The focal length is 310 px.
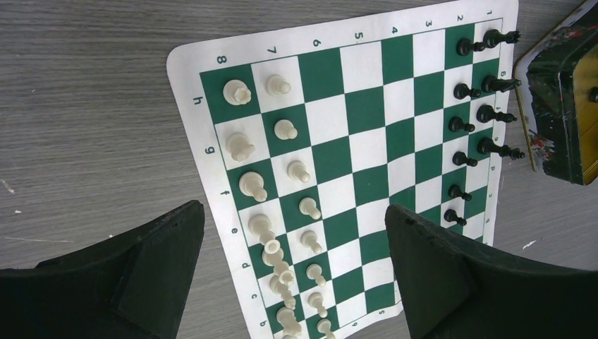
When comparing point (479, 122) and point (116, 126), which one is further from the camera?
point (479, 122)

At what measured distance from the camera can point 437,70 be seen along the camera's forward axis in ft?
0.940

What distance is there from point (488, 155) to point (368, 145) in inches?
6.76

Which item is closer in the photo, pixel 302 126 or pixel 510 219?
pixel 302 126

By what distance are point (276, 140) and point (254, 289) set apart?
14.3 centimetres

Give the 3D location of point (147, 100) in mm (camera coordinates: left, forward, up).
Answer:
(101, 202, 47)

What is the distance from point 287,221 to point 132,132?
0.468 feet

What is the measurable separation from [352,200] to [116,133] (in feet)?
0.671

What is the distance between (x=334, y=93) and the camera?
253 mm

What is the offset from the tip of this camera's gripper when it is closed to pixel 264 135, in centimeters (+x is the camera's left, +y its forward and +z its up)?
(2.5, 9.2, 4.6)

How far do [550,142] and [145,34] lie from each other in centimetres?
42.1

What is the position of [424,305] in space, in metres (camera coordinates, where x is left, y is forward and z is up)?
(-0.043, 0.102, -0.045)

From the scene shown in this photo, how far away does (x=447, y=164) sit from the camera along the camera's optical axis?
0.332 meters

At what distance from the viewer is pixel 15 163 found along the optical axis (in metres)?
0.185

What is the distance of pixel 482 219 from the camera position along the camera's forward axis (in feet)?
1.275

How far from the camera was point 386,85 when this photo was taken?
26.9 centimetres

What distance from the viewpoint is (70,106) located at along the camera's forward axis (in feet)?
0.611

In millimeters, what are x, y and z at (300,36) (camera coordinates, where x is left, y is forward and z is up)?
(-1, 227, 101)

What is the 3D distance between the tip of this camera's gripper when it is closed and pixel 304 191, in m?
0.123

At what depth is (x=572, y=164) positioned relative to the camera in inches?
13.52

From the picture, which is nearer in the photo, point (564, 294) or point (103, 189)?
point (564, 294)

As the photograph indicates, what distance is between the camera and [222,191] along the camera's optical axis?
0.243m

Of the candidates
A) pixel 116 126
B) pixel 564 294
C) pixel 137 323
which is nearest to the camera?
pixel 564 294

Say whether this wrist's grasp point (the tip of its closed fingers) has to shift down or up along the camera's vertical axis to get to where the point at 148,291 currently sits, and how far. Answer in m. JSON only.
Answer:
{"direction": "down", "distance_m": 0.019}

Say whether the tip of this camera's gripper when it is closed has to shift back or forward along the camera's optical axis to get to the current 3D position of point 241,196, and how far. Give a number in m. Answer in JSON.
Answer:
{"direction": "forward", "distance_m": 0.101}

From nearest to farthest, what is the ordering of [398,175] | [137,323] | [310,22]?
[137,323] → [310,22] → [398,175]

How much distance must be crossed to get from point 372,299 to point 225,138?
0.838ft
